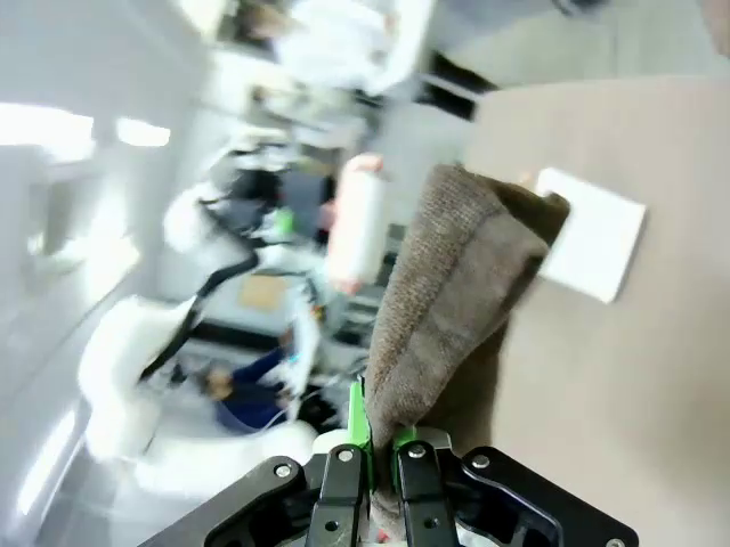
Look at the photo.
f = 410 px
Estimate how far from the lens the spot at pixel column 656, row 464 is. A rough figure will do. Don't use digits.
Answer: Twenty-eight centimetres
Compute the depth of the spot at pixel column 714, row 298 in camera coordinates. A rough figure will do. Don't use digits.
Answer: Twenty-seven centimetres
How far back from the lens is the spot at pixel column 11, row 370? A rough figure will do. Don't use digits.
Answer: One hundred eighty-four centimetres
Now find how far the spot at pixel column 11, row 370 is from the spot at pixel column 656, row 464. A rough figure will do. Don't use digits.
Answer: Two hundred eighty-eight centimetres
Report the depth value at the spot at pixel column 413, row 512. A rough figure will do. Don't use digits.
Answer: Eight centimetres
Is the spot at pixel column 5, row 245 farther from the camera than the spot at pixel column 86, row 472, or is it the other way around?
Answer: The spot at pixel column 86, row 472
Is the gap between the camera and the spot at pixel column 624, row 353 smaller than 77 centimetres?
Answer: Yes
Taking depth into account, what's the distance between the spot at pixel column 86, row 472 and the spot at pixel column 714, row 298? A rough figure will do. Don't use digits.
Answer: Three hundred ninety-four centimetres
